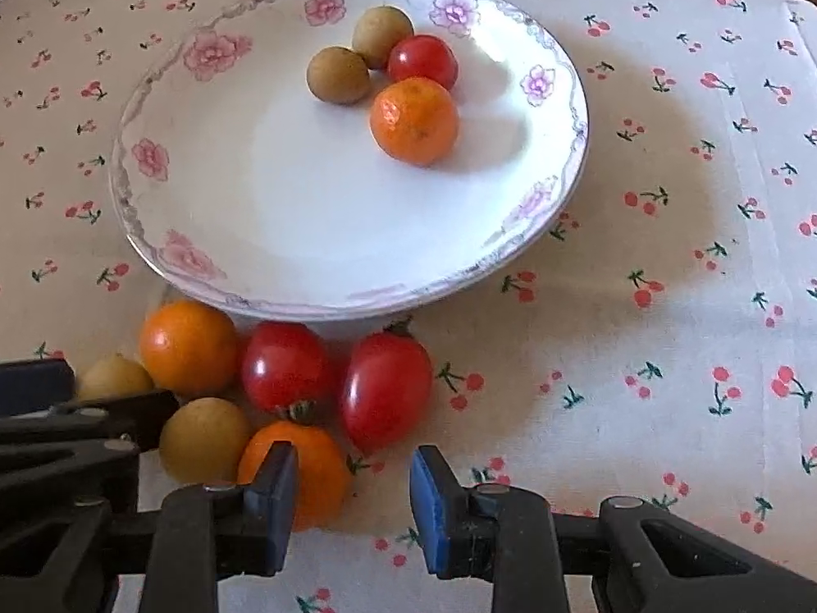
### Within the frame, could more equal-width items be lined up side by side to the left of the cherry-print cloth at 722,340 than to its right?
Yes.

### Should someone behind the camera, looking the same way, grab the plate at 262,196 with their right or left hand to avoid reaching across their body?
Left.

### Tapping the cherry-print cloth at 722,340 on its left edge sends it which way, away from the centre or toward the centre of the image?
Away from the centre.

### Suppose the picture is rotated 270 degrees clockwise. Is the plate at 262,196 then in the top or bottom half?
Bottom.

